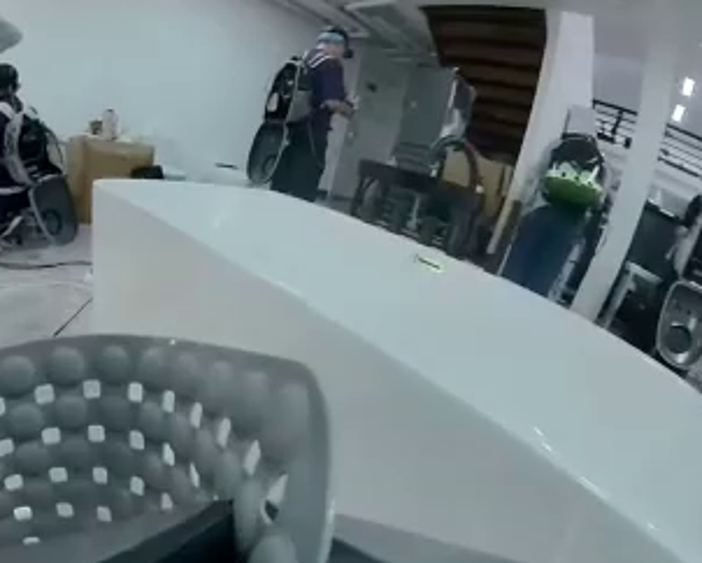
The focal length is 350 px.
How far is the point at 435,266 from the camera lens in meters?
0.919

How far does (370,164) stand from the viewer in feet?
10.325

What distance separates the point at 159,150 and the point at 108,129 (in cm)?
83.4

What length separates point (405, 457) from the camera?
0.977 feet

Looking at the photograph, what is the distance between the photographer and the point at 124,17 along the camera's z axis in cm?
241.1

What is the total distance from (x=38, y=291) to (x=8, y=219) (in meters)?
0.830

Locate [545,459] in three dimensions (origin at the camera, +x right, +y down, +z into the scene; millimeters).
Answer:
(149, 122, 239)

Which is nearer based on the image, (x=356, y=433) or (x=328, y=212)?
(x=356, y=433)

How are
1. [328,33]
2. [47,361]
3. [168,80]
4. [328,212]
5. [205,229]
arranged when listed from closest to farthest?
1. [47,361]
2. [205,229]
3. [328,212]
4. [328,33]
5. [168,80]

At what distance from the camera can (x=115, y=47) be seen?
96.41 inches

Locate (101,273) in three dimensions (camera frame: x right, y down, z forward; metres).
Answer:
(-0.665, -0.039, 0.792)

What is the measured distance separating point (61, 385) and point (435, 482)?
11.46 inches

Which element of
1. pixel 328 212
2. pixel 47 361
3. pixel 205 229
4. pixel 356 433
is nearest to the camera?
pixel 47 361

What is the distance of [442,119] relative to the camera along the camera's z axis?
350.6 cm

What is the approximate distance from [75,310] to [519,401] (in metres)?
1.455

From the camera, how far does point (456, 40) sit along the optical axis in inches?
148.81

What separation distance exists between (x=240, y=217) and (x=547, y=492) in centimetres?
71.1

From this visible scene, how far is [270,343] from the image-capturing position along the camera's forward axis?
0.396 meters

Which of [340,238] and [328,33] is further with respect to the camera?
[328,33]

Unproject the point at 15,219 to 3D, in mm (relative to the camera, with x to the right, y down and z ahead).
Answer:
(-1899, -440, 1440)

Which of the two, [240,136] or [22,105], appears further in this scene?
[240,136]

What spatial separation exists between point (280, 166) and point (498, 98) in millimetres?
3031

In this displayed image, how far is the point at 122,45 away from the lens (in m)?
2.486
